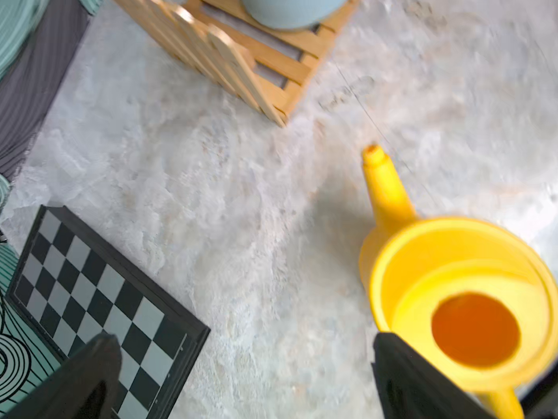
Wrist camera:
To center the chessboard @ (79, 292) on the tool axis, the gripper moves 22.8 centimeters left and 19.0 centimeters down.
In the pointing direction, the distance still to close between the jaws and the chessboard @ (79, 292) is 21.0 centimeters.
